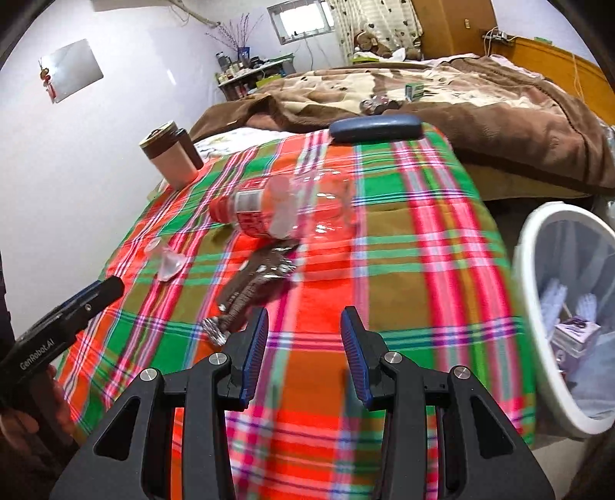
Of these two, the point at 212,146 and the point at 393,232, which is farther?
the point at 212,146

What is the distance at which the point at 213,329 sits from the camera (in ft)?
0.566

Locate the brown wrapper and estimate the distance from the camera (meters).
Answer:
(253, 289), 0.180 meters

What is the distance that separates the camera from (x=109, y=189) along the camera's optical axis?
3.160 feet

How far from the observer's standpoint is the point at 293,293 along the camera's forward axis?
0.184m

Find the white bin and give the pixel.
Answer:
(569,308)

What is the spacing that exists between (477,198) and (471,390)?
20.7 centimetres

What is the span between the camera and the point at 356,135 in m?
0.315

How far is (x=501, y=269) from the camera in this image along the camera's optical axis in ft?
0.433

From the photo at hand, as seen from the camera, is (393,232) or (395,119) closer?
(393,232)

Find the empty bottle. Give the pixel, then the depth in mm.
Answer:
(284, 209), 194 mm

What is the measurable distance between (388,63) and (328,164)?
1.577 m

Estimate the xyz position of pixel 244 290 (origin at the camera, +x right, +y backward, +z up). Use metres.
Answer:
(-0.045, -0.182, -0.028)

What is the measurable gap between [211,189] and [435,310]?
0.361m

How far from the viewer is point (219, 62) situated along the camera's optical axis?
5.922 ft

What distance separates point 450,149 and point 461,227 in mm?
175

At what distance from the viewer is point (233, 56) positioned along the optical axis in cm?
184.7

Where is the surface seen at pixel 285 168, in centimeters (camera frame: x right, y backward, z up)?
(-2.3, -32.8, 12.6)

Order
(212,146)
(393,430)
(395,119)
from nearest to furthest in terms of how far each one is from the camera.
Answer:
(393,430) → (395,119) → (212,146)

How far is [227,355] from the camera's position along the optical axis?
0.078 metres
